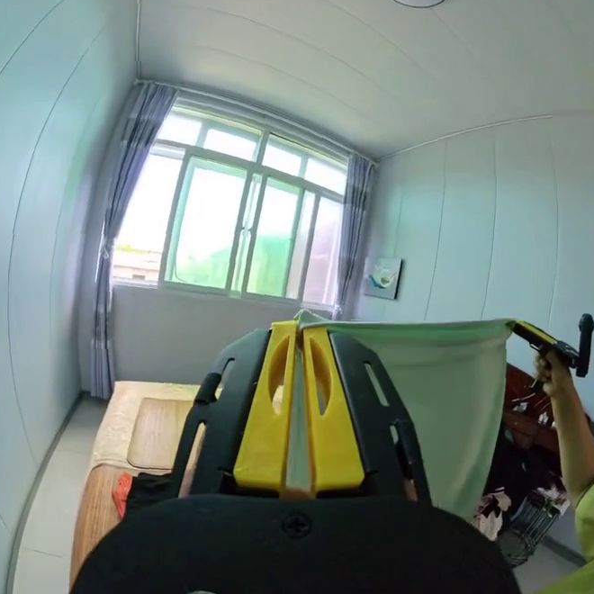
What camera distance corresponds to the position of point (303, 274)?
306.1cm

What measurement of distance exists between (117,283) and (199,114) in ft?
6.362

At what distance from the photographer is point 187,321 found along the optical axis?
2.415 metres

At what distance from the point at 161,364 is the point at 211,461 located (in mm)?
2697

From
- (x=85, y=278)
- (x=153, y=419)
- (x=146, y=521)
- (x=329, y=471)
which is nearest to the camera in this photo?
(x=146, y=521)

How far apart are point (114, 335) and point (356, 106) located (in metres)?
3.350

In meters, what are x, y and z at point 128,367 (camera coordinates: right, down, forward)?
(-1.705, 0.665, 2.147)

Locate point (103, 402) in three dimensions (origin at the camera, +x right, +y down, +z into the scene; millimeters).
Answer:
(-1936, 986, 1919)

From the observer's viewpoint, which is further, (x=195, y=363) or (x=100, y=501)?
(x=195, y=363)

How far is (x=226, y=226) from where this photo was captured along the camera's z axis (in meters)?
2.571

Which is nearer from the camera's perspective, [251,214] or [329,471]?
[329,471]

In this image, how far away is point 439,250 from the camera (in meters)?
2.332

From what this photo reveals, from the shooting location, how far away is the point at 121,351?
211.2 centimetres

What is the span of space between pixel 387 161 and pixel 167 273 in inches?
120.72

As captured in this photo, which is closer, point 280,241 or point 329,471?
point 329,471

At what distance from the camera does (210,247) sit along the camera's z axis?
251.8 cm

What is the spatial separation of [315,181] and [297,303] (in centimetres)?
154.3

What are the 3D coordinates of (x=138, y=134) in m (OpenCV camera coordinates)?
(-1.474, -1.585, 1.868)

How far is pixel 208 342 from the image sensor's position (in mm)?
2520

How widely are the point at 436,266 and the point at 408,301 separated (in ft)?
1.603

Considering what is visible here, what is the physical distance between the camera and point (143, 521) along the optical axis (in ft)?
0.118

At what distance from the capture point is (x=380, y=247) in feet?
10.028

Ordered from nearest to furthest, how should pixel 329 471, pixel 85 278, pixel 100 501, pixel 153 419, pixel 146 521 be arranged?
1. pixel 146 521
2. pixel 329 471
3. pixel 100 501
4. pixel 153 419
5. pixel 85 278
